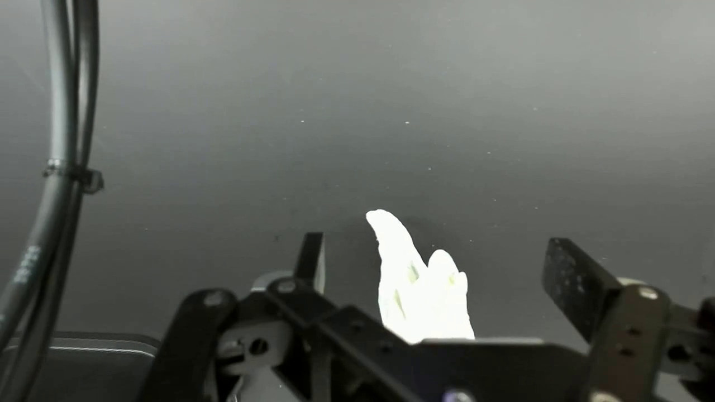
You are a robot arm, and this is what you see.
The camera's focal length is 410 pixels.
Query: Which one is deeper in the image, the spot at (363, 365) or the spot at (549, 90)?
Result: spot at (549, 90)
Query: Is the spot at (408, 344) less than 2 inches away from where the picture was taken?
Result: No.
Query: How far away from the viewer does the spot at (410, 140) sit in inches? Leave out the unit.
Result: 18.8
